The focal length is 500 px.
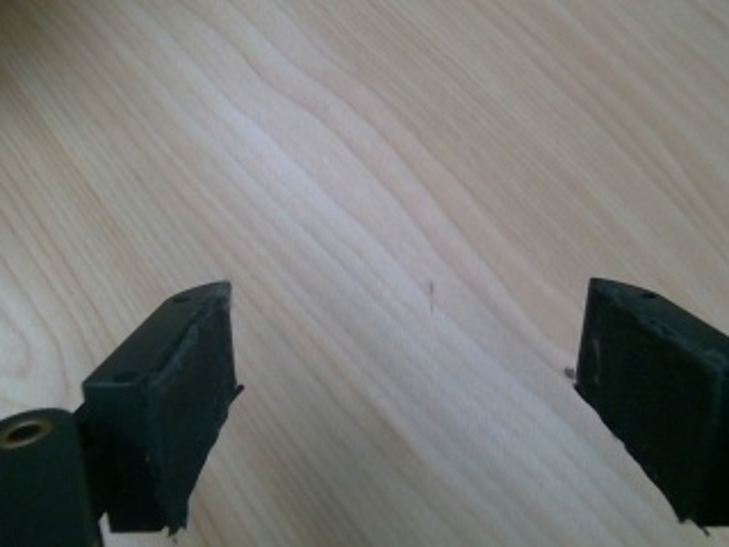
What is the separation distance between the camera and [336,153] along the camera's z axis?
7.10 inches

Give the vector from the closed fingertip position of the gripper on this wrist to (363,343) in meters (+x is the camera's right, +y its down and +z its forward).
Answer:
(-0.009, 0.016, 0.044)

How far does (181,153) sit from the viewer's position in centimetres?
16.6

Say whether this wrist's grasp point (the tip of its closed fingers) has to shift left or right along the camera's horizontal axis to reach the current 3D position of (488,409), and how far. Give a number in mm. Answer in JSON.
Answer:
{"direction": "right", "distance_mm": 31}

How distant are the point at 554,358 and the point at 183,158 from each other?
0.144 metres

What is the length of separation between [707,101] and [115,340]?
0.281 meters

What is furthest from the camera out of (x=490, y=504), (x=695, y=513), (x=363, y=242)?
(x=363, y=242)

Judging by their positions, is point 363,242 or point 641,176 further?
point 641,176

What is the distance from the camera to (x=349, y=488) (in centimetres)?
14.0

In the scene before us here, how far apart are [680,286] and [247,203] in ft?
0.556

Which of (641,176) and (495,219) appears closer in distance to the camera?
(495,219)

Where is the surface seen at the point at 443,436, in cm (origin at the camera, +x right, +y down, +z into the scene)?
(2.4, 5.0, 15.2)

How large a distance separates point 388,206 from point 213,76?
80mm

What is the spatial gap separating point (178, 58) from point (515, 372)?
0.537 feet

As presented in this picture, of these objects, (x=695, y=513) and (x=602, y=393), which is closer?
(x=695, y=513)

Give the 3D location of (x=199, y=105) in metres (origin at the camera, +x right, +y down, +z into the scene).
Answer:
(-0.058, -0.059, 0.174)

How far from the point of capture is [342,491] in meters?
0.139

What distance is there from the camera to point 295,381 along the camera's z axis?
0.484ft

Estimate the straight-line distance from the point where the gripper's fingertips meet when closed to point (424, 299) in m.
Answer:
0.056

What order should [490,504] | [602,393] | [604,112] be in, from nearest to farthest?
[602,393] < [490,504] < [604,112]

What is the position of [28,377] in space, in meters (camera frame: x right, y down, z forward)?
(-0.090, 0.028, 0.132)

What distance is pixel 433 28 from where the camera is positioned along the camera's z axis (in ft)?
0.710

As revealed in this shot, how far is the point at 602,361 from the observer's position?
9.1 cm

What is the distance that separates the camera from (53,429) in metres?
0.061

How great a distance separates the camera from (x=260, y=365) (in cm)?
14.7

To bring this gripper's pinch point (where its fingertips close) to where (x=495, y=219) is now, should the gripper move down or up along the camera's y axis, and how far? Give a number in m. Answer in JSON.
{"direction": "up", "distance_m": 0.027}

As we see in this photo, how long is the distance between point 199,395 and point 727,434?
0.252 ft
